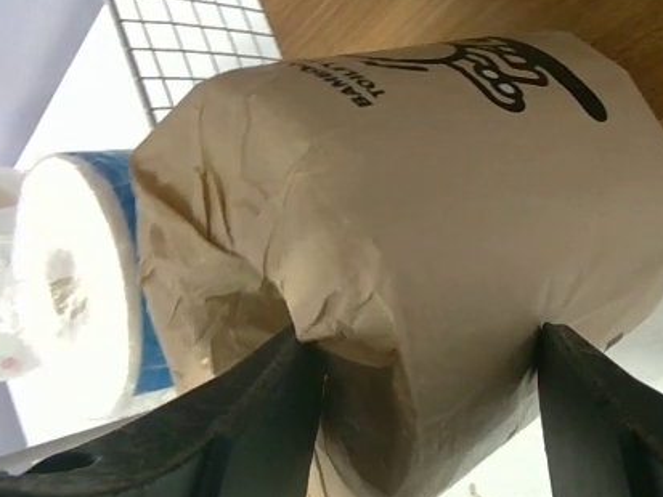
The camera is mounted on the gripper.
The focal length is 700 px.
deeper object, the spot at pixel (x=572, y=66) vs the spot at pixel (x=416, y=337): the spot at pixel (x=572, y=66)
the spot at pixel (x=297, y=106) distance to camera: 12.8 cm
the spot at pixel (x=451, y=225) observed depth: 12.4 cm
measured depth of the spot at pixel (x=231, y=34): 36.3 cm
